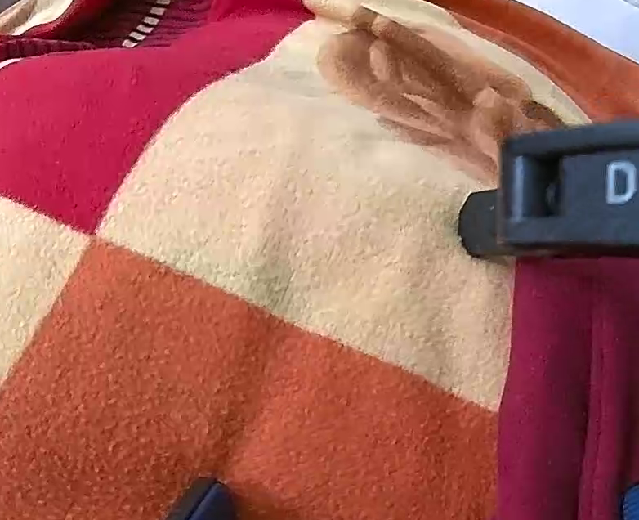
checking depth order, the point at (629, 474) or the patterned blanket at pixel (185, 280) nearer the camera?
the point at (629, 474)
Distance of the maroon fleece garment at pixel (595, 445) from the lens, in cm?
about 9.8 cm
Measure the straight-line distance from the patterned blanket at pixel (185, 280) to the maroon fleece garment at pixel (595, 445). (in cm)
about 11.2 cm
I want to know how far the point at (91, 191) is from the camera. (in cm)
about 14.8 cm
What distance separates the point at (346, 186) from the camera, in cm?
about 14.8 cm
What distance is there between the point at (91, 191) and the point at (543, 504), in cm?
about 15.4 cm
